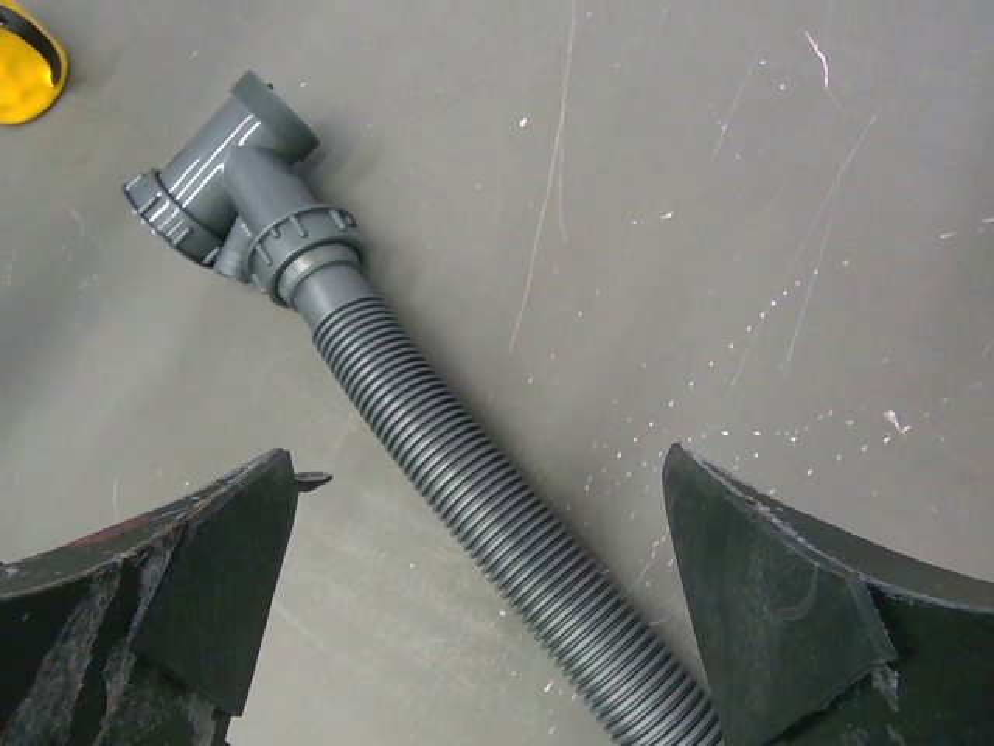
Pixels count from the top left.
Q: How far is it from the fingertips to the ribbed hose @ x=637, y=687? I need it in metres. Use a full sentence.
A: Measured from the fingertips, the ribbed hose is 0.163 m away.
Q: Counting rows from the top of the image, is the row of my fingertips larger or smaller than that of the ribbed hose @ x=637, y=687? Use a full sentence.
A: The row number is smaller for the fingertips.
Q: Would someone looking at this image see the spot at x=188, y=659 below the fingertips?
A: Yes.
